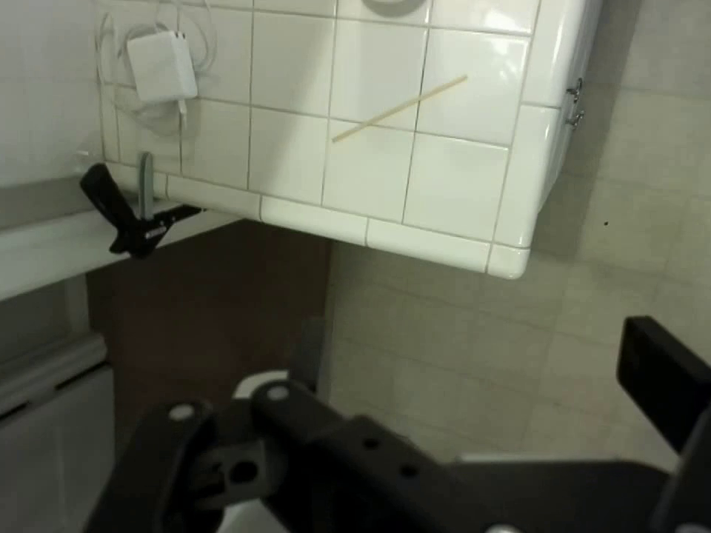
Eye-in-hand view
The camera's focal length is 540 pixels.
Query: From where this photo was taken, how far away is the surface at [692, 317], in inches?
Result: Approximately 52.7 inches.
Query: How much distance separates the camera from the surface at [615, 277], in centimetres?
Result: I'd estimate 138.5 centimetres.
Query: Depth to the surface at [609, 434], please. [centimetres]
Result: 152.2 centimetres, roughly.
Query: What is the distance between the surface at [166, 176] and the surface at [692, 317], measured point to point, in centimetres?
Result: 127.4 centimetres or so.
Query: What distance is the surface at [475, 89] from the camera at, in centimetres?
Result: Looks like 58.9 centimetres.
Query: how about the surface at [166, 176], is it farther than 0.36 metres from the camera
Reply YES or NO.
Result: YES
